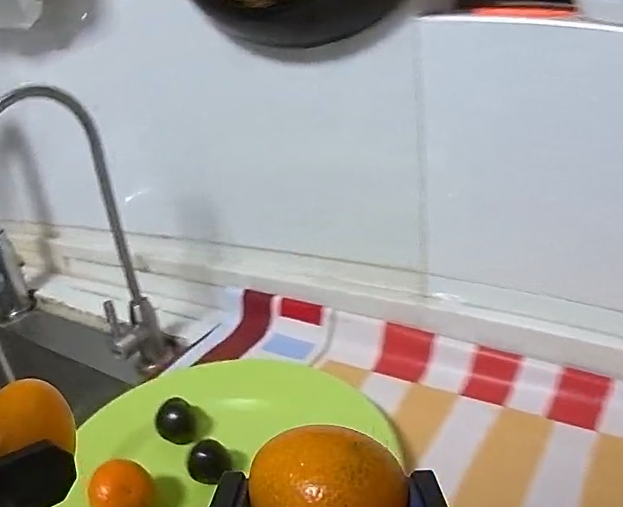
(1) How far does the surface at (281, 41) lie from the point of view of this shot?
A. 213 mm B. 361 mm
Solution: B.
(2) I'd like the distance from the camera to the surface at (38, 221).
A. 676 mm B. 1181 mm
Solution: A.
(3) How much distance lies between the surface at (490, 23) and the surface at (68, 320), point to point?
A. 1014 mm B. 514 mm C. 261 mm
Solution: B.
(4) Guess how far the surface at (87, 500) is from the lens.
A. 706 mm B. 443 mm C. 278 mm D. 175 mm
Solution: C.
